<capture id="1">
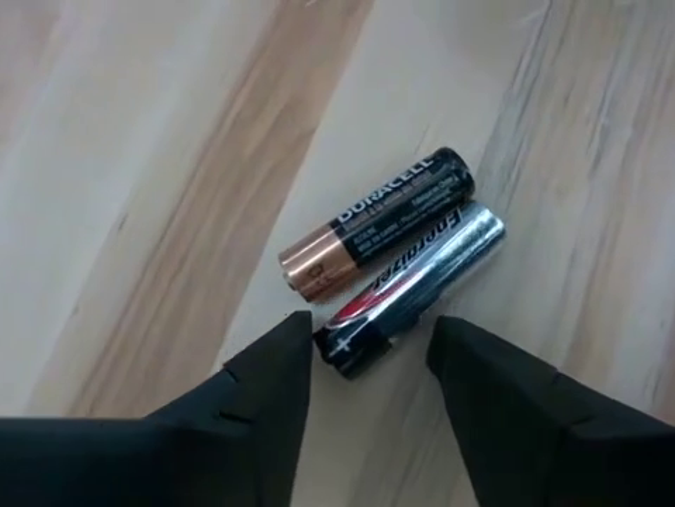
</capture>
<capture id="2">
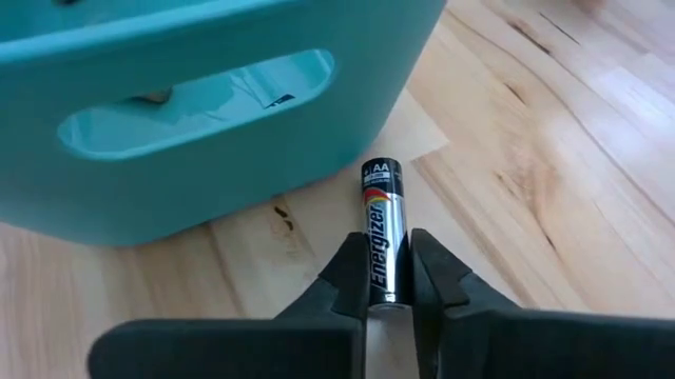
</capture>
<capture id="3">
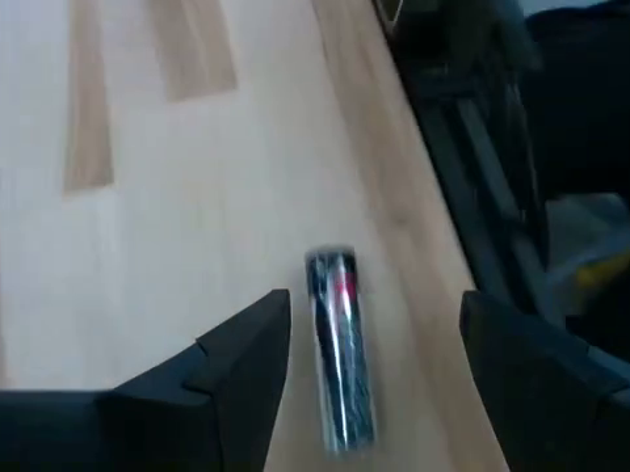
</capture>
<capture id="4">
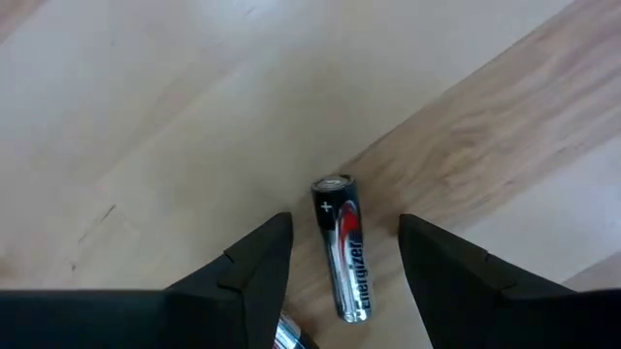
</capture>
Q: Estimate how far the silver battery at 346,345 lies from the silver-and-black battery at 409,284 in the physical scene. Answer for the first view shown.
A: My estimate is 2.0 cm.
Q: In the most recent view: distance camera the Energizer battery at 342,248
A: The Energizer battery at 342,248 sits about 9.5 cm away.
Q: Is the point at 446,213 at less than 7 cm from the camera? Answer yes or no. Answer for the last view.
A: No.
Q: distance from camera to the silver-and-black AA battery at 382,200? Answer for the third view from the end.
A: Approximately 10.5 cm.
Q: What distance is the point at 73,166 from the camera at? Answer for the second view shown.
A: Close to 5.5 cm.
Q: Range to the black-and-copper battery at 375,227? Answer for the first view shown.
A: 10.5 cm from the camera.
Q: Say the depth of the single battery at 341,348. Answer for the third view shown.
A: That's 11.1 cm.
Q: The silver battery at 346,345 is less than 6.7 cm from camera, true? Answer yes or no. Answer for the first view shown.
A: No.
